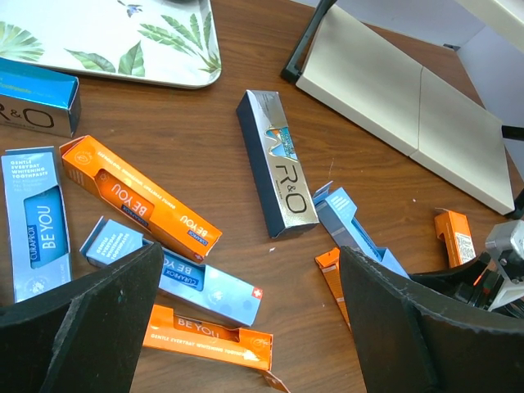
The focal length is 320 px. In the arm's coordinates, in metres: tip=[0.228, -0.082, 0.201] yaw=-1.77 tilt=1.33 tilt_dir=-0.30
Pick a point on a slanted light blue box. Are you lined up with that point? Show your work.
Slanted light blue box: pixel (199, 284)
Spot straight below the gripper: (184, 303)
Gap right in the image ≈ 0.012 m
Gap up in the image ≈ 0.017 m
Image right, in the arm's axes = (cos(yaw), sin(yaw)) = (cos(-1.77), sin(-1.77)) = (-0.198, -0.980)
Image up, in the arm's axes = (-sin(yaw), cos(yaw)) = (0.980, -0.198)
Move = gap right × image right + gap up × image up = 0.012 × (-0.198, -0.980) + 0.017 × (0.980, -0.198) = (0.014, -0.015) m
New position = tip + move = (0.228, -0.082) + (0.014, -0.015) = (0.242, -0.097) m
Length of the move = √(0.014² + (-0.015)²) = 0.021 m
Lined up (within 0.02 m)? 0.021 ≥ 0.02, so no
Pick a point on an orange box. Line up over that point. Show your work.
Orange box: pixel (93, 167)
Spot straight below the gripper: (184, 303)
Gap right in the image ≈ -0.097 m
Gap up in the image ≈ 0.113 m
Image right, in the arm's axes = (cos(yaw), sin(yaw)) = (cos(-1.77), sin(-1.77)) = (-0.198, -0.980)
Image up, in the arm's axes = (-sin(yaw), cos(yaw)) = (0.980, -0.198)
Move = gap right × image right + gap up × image up = -0.097 × (-0.198, -0.980) + 0.113 × (0.980, -0.198) = (0.130, 0.073) m
New position = tip + move = (0.228, -0.082) + (0.130, 0.073) = (0.358, -0.009) m
Length of the move = √(0.130² + 0.073²) = 0.149 m
Lined up before the move (within 0.02 m)? 0.149 ≥ 0.02, so no
